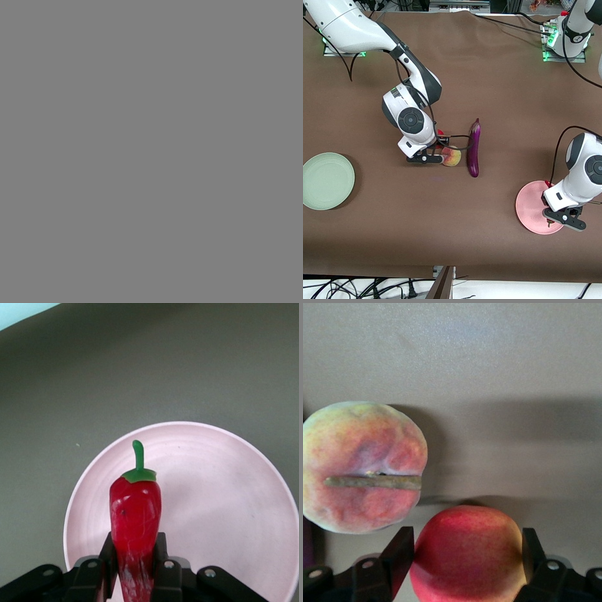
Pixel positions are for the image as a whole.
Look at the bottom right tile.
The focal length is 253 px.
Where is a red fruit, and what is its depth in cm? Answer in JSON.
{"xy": [468, 549], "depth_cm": 14.0}
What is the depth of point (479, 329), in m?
0.163
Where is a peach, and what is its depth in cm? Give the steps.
Location: (358, 466)
Edge pixels: (343, 533), (368, 401)
Apparent size = √((368 − 343)² + (533 − 401)²) = 134 px
True size ≈ 7.2 cm
Distance = focal length × true size / apparent size = 253 × 7.2 / 134 = 13.6 cm
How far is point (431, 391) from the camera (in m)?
0.177
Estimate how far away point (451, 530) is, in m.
0.148
